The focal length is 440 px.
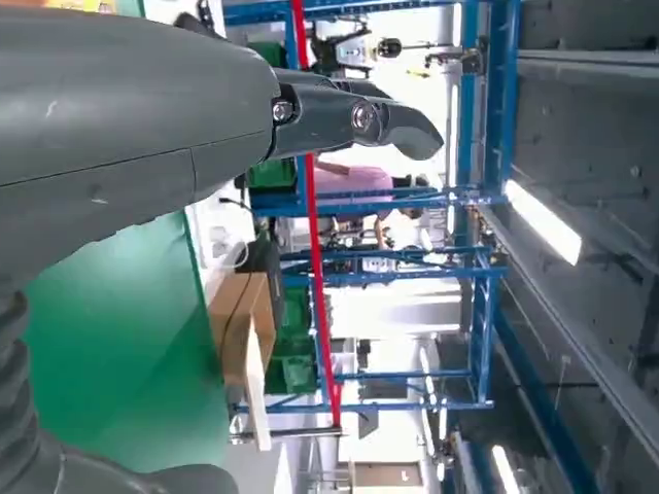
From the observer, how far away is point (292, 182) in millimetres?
2490

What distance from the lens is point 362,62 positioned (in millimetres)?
3315

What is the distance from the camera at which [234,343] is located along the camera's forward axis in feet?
3.391

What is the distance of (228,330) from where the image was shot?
1026mm
